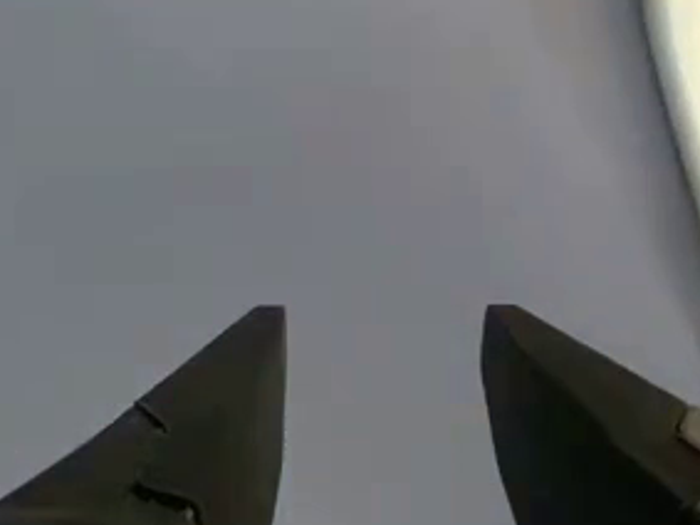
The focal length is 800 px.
### Depth of the surface at (x=105, y=271) from the viewer?
A. 0.175 metres
B. 0.099 metres
A.

### Depth of the surface at (x=387, y=159) from the viewer?
A. 0.321 metres
B. 0.184 metres
B.

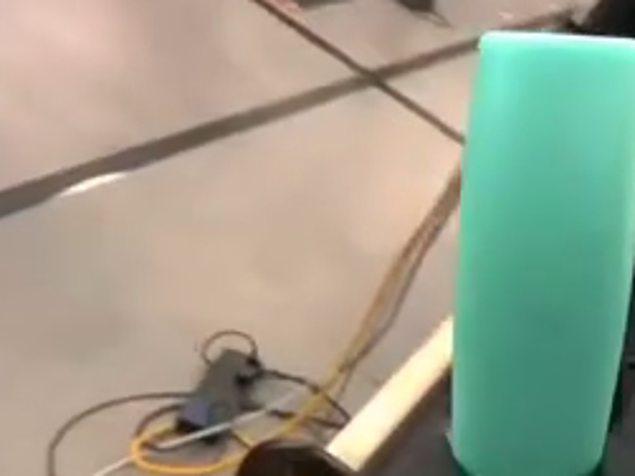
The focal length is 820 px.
### Depth of the surface at (x=550, y=358) from the viewer?
A. 0.084 metres
B. 0.046 metres
A.

### Depth of the surface at (x=147, y=462) from the viewer?
A. 3.131 metres
B. 1.481 metres
C. 6.619 metres
D. 13.995 metres
B.

